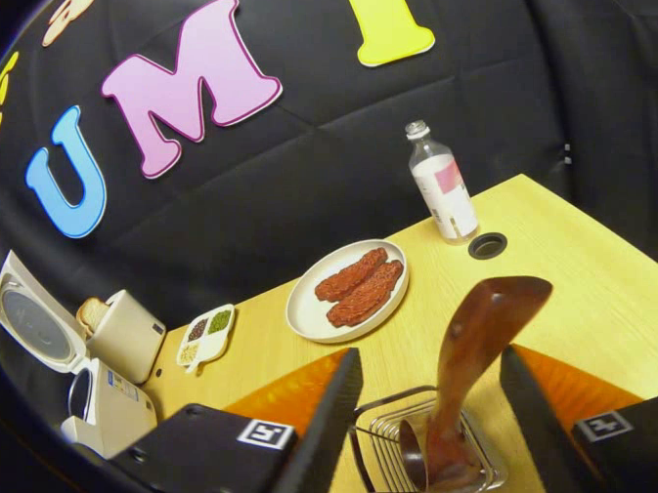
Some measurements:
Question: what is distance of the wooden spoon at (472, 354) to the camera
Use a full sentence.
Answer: Measured from the camera, the wooden spoon at (472, 354) is 9.0 centimetres away.

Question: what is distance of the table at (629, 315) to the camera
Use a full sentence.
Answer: Measured from the camera, the table at (629, 315) is 19.0 centimetres away.

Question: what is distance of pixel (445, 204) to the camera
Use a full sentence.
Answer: Measured from the camera, pixel (445, 204) is 40.7 centimetres away.

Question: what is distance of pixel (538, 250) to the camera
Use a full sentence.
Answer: Measured from the camera, pixel (538, 250) is 33.5 centimetres away.

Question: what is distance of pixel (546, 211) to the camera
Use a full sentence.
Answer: Measured from the camera, pixel (546, 211) is 38.0 centimetres away.

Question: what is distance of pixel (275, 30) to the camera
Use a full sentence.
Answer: Measured from the camera, pixel (275, 30) is 46.9 centimetres away.

